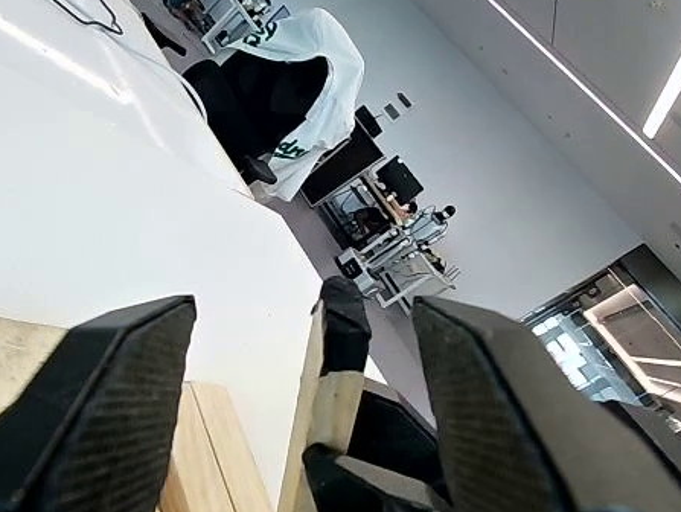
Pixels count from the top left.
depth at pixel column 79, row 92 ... 48.4 cm
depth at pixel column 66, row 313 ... 26.9 cm
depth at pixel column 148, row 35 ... 88.5 cm
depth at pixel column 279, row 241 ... 74.5 cm
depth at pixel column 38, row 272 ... 27.2 cm
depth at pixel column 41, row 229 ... 29.8 cm
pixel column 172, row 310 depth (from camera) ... 8.8 cm
